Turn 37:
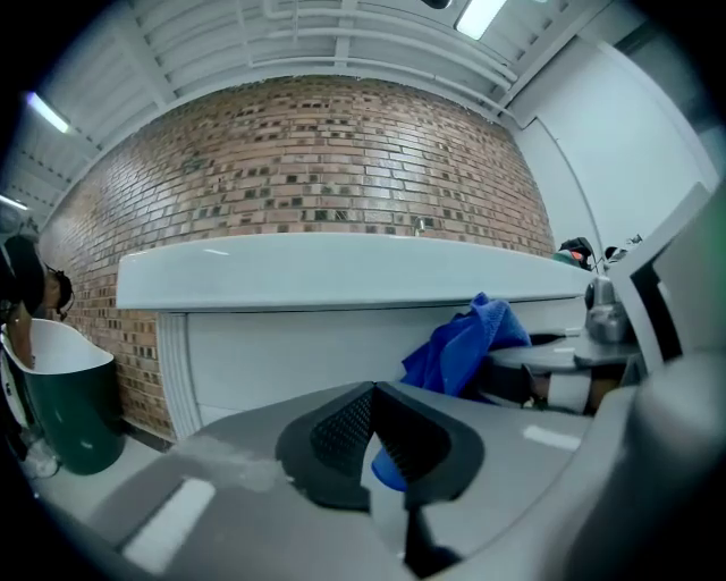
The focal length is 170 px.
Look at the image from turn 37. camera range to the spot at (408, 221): 65.3 cm
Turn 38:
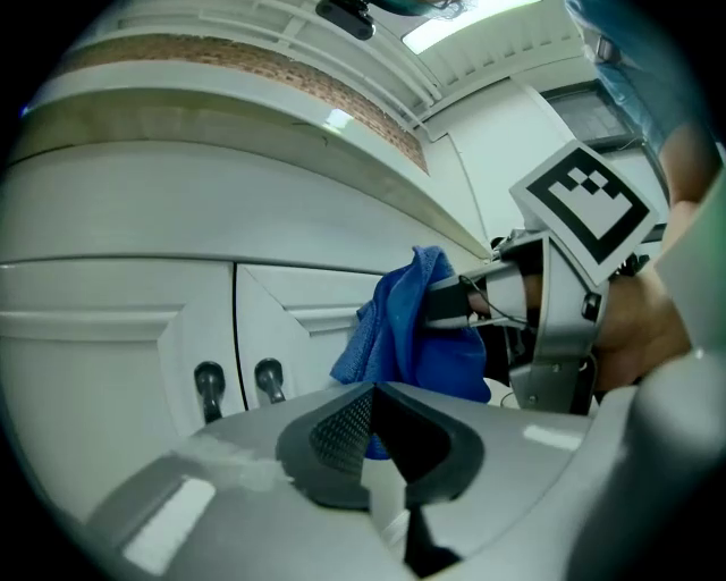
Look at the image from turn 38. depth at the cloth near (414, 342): 11.5 cm
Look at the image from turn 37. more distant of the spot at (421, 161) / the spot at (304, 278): the spot at (421, 161)
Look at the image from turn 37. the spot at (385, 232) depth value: 63.0 cm
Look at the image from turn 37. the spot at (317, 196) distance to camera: 59.4 cm
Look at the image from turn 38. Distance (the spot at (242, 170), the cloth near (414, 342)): 17.6 cm
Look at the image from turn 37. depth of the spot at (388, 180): 65.4 cm
